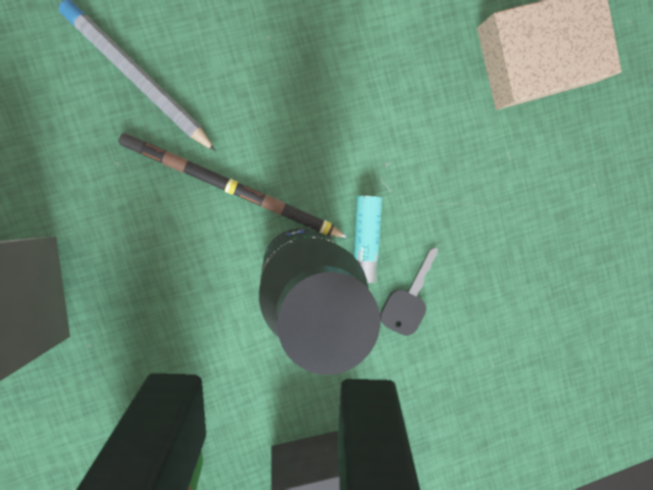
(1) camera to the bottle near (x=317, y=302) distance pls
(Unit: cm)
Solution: 11.9cm
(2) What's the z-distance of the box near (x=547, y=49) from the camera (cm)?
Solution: 23.8cm
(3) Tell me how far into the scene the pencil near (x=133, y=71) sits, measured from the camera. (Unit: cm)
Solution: 22.3cm
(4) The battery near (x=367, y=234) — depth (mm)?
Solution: 241mm
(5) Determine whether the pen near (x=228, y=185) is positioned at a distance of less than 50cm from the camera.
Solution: yes
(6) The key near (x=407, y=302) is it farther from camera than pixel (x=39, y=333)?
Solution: yes
